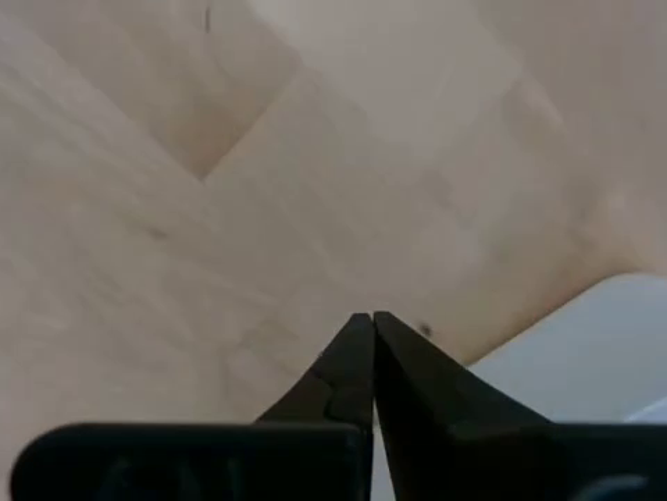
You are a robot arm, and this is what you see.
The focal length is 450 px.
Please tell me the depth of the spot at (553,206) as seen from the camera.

about 15.6 centimeters

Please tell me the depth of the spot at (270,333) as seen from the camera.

about 15.9 centimeters

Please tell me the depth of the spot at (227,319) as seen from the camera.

about 15.5 centimeters

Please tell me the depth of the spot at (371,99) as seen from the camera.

about 13.9 centimeters

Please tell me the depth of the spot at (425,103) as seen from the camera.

about 14.1 centimeters

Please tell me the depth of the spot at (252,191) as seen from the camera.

about 14.4 centimeters

